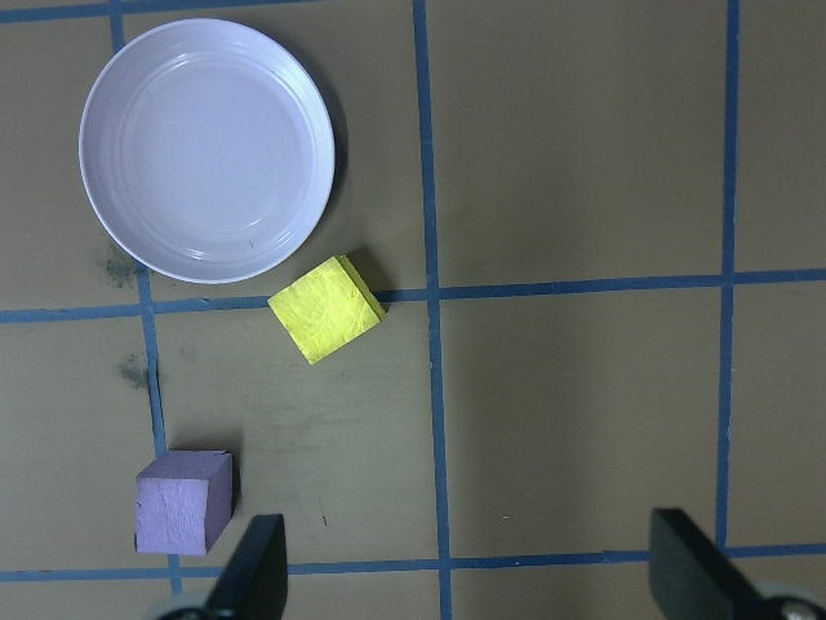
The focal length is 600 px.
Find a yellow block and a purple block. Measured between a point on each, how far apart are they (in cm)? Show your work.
Yellow block: pixel (325, 310), depth: about 43.9 cm
Purple block: pixel (186, 500), depth: about 45.9 cm
Gap in the image plane: about 18.3 cm
Depth gap = 45.9 - 43.9 = 2.0 cm
Straight-line distance = sqrt(gap in the image plane^2 + depth gap^2) = sqrt(18.3^2 + 2.0^2) = 18.4 cm
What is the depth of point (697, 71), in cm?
46.7
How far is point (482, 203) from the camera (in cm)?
48.4
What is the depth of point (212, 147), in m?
0.480
